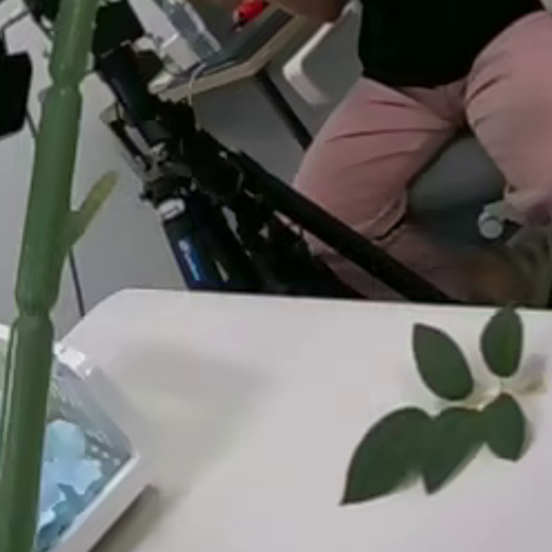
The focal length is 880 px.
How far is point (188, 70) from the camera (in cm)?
220.8
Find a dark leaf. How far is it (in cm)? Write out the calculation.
Location: (390, 452)
Endpoints: (343, 501), (428, 416)
Size in the image = sqrt((428 - 343)**2 + (501 - 416)**2) = 120 px
Physical size ~ 7.4 cm
Depth = focal length * physical size / size in the image = 880 * 7.4 / 120 = 54.3 cm
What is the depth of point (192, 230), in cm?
113.4
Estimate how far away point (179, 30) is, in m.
2.149
